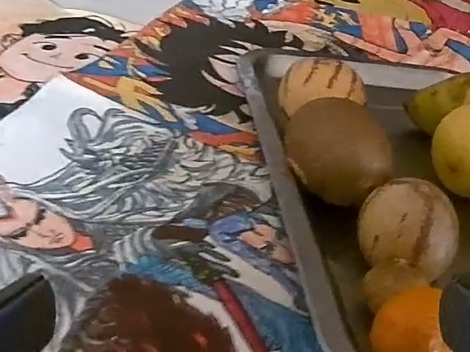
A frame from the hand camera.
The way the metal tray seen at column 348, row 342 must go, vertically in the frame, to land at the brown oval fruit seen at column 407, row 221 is up.
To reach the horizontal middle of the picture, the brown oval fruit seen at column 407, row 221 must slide left.
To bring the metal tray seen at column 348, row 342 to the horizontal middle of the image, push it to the left.
